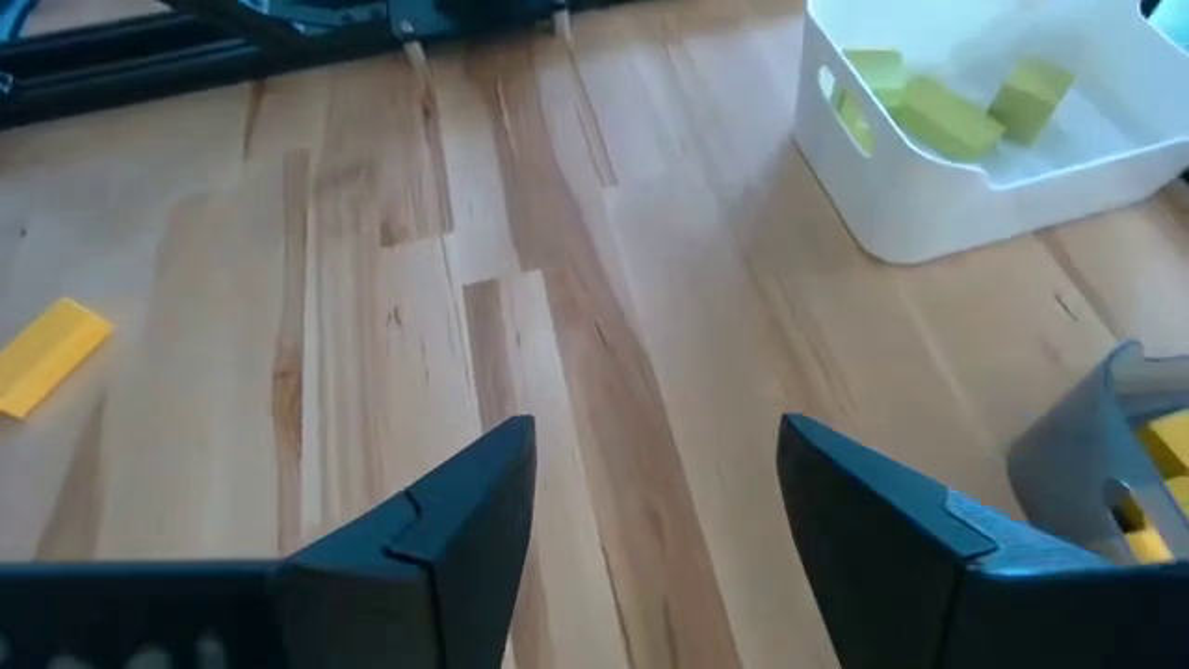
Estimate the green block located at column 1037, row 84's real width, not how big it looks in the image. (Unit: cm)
3.3cm
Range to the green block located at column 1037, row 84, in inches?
13.8in
